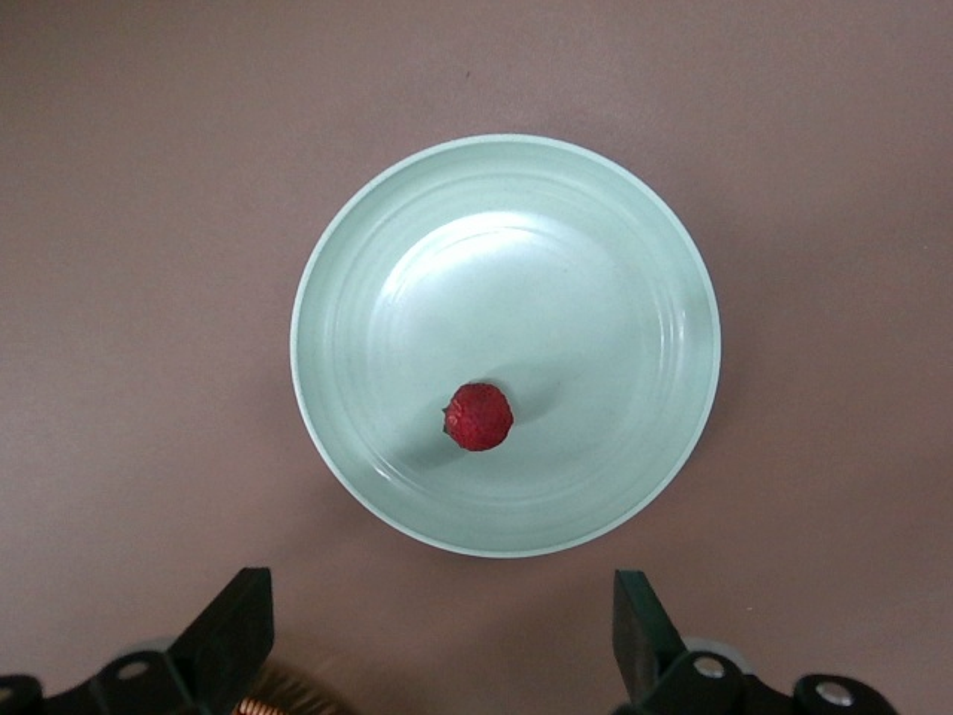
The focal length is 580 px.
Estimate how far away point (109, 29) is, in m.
0.266
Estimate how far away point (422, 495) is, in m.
0.289
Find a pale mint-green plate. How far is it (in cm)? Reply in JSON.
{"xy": [514, 261], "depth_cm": 27.7}
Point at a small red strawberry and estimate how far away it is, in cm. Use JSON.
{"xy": [478, 417], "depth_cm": 26.4}
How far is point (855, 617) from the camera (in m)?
0.312
